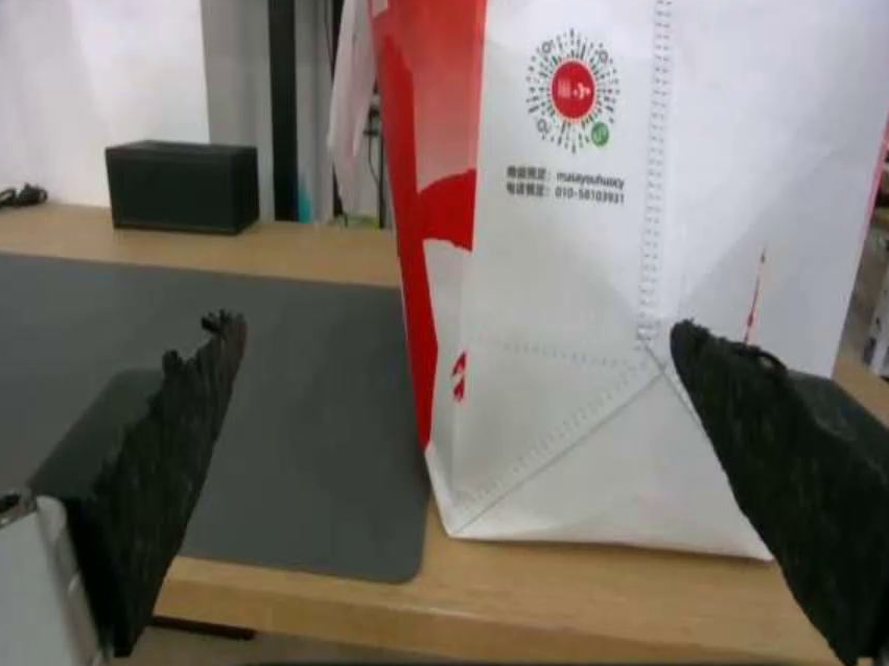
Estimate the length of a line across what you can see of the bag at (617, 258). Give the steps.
True size ≈ 22.9 cm
Edges: (413, 258), (859, 258)
Size in the image = 859 - 413 = 446 px
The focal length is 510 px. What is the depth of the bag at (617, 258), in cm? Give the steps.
Distance from the camera = focal length * true size / size in the image = 510 * 22.9 / 446 = 26.2 cm
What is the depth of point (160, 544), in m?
0.09
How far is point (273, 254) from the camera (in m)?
0.74
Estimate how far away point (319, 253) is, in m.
0.77
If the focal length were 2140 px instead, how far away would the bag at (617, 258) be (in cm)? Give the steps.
Distance from the camera = focal length * true size / size in the image = 2140 * 22.9 / 446 = 109.9 cm
